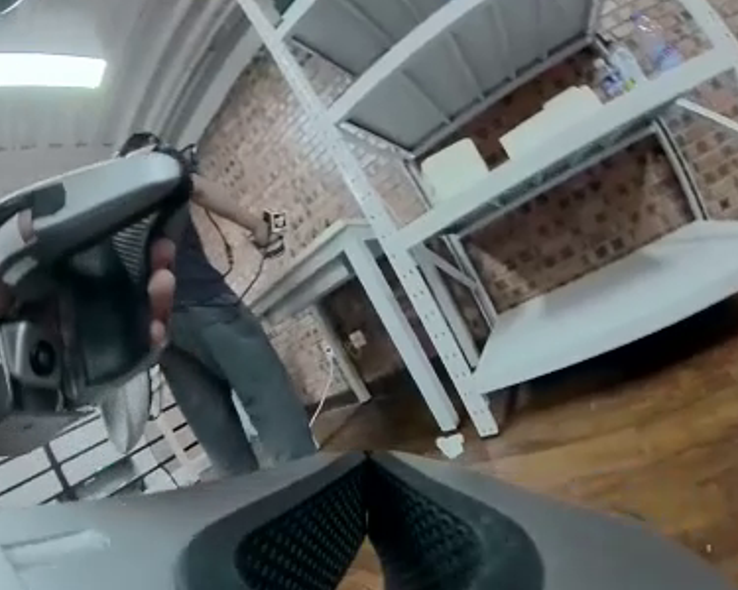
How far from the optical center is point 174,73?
5.102 ft

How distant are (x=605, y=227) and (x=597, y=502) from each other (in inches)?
38.62

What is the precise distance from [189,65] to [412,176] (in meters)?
1.824

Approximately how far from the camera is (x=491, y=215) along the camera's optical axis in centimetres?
113.5

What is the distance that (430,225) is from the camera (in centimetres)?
68.5

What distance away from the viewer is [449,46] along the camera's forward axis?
66.3 centimetres

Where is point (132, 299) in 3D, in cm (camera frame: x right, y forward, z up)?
(-11.8, 12.6, -0.1)

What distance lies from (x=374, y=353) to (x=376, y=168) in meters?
0.957

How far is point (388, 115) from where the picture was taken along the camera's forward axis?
0.906 m

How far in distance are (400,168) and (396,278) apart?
52.8cm

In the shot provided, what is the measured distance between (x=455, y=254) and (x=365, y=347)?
2.392 feet

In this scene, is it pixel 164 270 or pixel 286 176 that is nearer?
pixel 164 270

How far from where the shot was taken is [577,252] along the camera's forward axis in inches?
39.35

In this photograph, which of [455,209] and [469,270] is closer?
[455,209]

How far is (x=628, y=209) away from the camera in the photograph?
862 millimetres

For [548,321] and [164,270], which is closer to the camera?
[164,270]

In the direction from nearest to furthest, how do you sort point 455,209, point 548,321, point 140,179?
point 140,179 < point 455,209 < point 548,321

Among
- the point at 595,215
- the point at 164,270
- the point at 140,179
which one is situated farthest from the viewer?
the point at 595,215

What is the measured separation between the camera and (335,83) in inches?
54.81

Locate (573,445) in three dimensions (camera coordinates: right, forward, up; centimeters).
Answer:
(42.5, 49.6, -30.9)

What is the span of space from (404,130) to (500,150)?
39.7cm

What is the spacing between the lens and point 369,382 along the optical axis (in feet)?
5.444

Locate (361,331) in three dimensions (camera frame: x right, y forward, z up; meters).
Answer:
(-0.044, 1.611, -0.199)
